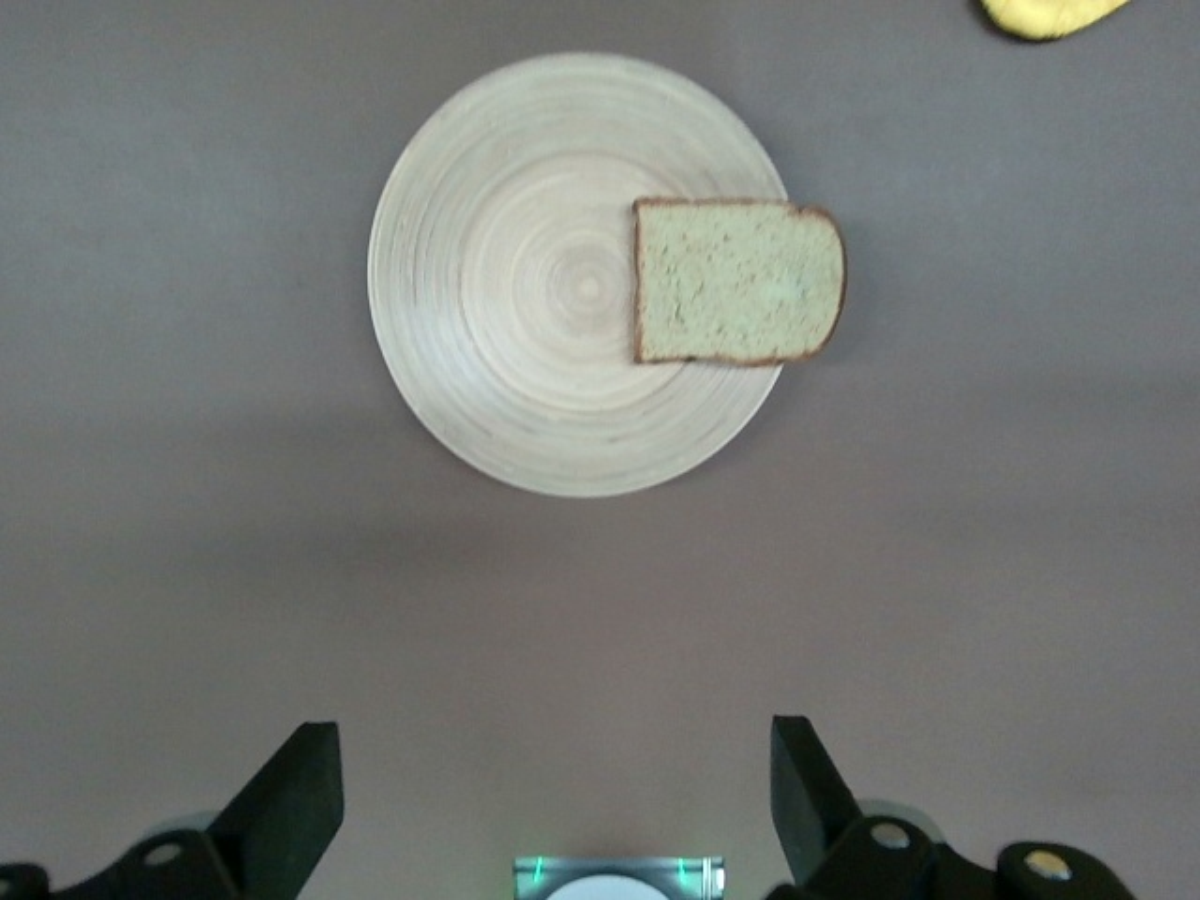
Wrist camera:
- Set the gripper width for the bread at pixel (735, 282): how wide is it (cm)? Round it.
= 14
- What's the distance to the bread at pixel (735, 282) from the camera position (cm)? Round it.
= 49
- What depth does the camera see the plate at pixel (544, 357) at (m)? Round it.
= 0.54
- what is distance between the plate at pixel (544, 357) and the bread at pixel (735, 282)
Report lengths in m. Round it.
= 0.15
